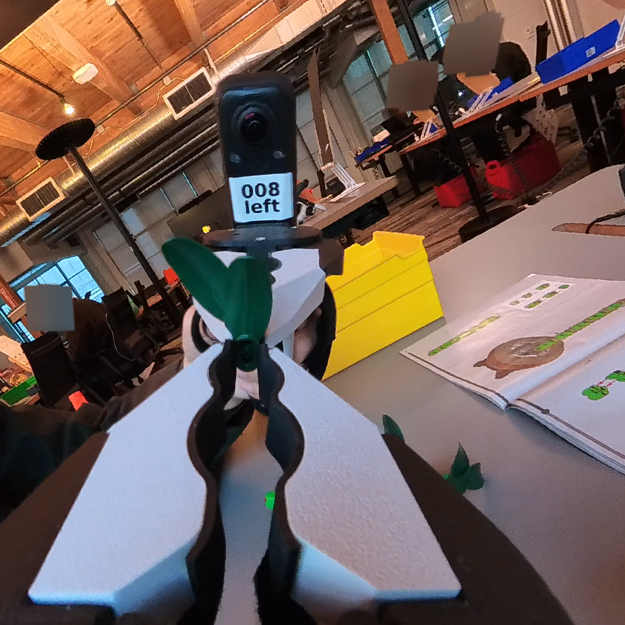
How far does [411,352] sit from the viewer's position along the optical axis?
1.702 feet

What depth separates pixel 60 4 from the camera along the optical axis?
4.241 meters

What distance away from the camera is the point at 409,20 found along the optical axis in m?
3.139

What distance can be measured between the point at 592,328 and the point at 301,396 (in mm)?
361

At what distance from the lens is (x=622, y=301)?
41.2 cm

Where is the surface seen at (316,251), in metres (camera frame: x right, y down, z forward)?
(-0.001, -0.028, 0.244)

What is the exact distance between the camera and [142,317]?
180.80 inches

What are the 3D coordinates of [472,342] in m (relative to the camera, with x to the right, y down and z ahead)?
(0.158, 0.040, 0.475)

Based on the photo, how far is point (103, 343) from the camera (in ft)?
11.111

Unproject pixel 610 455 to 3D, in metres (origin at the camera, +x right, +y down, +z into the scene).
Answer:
(0.168, 0.088, 0.266)

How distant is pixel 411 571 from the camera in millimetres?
63

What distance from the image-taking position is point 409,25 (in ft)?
10.282

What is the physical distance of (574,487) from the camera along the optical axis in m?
0.258
